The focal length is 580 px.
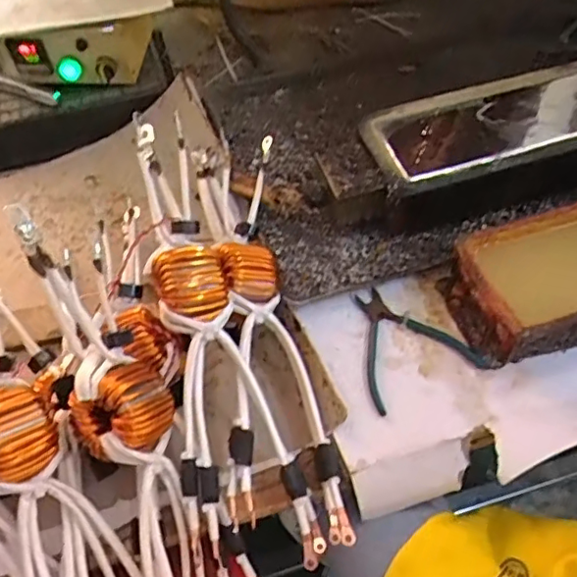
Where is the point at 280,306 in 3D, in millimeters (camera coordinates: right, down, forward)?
(-9, 19, 619)

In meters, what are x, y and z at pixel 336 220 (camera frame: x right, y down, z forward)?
(0.059, -0.083, 0.719)

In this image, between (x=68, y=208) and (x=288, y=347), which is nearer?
(x=288, y=347)

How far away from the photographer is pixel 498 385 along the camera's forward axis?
23.06 inches

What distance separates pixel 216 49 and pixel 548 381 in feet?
2.32

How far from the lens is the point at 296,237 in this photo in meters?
0.72

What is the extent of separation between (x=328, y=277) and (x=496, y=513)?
1.019 ft

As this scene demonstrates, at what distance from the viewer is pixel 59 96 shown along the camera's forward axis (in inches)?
32.25

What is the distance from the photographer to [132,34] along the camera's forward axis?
0.79 m

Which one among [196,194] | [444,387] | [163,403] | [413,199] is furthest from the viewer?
[196,194]

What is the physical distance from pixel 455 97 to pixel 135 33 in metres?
0.43

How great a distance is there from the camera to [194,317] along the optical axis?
0.55 metres

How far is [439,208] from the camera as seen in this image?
0.68m

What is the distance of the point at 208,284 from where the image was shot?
1.829 feet

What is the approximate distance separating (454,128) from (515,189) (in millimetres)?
105

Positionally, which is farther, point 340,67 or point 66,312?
point 340,67

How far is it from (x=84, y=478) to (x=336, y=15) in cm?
77.3

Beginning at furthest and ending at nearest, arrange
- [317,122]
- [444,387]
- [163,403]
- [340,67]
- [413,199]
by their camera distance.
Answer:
[340,67] → [317,122] → [413,199] → [444,387] → [163,403]

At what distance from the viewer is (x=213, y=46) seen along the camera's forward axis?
949 millimetres

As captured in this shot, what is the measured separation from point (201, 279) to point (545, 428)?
0.36 meters

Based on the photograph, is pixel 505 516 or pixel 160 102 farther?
pixel 160 102

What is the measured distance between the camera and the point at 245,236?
0.66 meters

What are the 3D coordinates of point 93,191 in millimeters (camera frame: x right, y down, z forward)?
(-267, -132, 810)
